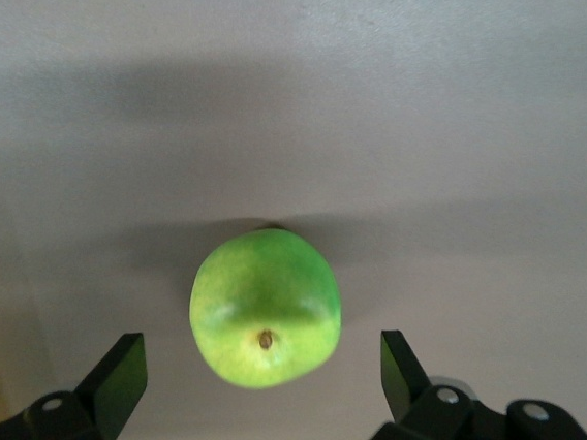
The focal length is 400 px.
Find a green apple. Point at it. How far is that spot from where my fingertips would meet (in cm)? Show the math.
Where the fingertips would meet: pixel (263, 339), depth ≈ 16.4 cm
Green apple: pixel (265, 295), depth ≈ 18.6 cm
Ahead = object depth - fingertip depth = 18.6 - 16.4 = 2.2 cm
Right of the fingertips ≈ -0.1 cm
Down from the fingertips ≈ -1.2 cm
Total distance = sqrt(ahead^2 + right^2 + down^2) = sqrt(2.2^2 + (-0.1)^2 + (-1.2)^2) = 2.5 cm
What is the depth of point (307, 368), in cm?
20.3
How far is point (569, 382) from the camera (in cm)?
28.1
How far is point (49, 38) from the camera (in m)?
0.209
